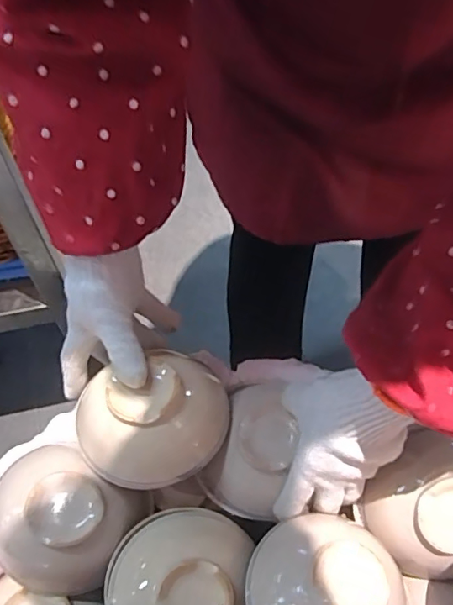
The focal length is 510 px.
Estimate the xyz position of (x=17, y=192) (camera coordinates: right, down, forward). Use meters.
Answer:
(-0.231, -0.113, 0.614)

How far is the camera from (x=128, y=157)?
379 mm

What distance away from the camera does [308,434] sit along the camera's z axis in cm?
39.1

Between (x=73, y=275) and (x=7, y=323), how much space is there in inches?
15.10

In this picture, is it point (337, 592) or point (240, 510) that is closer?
point (337, 592)

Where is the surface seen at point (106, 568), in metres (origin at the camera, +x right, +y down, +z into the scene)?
(-0.111, 0.245, 0.433)

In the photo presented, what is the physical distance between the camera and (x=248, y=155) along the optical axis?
1.908ft

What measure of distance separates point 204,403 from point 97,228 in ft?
0.574

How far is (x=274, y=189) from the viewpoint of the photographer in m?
0.590

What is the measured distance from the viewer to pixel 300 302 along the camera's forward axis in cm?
79.8

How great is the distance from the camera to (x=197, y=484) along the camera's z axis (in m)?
0.493

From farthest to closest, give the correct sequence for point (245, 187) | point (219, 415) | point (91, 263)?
point (245, 187) → point (219, 415) → point (91, 263)

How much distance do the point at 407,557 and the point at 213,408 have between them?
0.226m

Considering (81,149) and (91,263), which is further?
(91,263)

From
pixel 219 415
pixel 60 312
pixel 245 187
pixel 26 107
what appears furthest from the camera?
pixel 60 312

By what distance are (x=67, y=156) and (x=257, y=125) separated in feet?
0.761

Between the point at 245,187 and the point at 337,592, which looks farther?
the point at 245,187

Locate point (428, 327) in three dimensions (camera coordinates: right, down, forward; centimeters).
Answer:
(12.1, 1.7, 30.5)

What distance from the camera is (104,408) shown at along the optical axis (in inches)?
17.49

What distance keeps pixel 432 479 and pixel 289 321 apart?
418mm

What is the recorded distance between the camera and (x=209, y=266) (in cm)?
126.8

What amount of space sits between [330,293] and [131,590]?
936 mm

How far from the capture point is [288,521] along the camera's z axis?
0.423m
